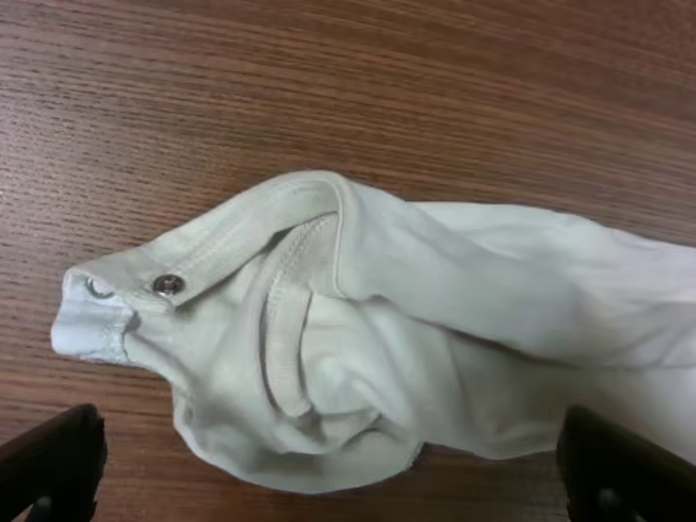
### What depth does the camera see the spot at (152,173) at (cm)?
15.9

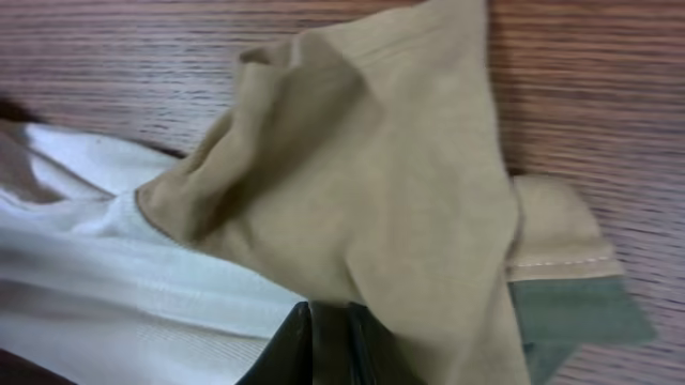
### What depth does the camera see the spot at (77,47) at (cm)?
11.7

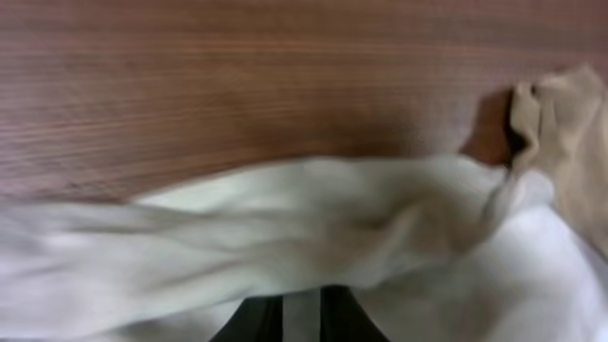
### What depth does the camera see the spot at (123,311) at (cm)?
9.6

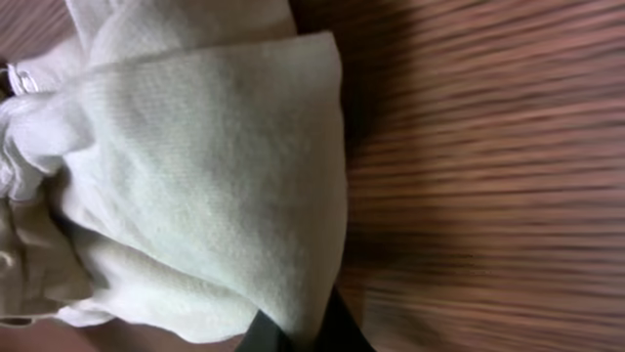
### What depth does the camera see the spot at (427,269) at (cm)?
7.9

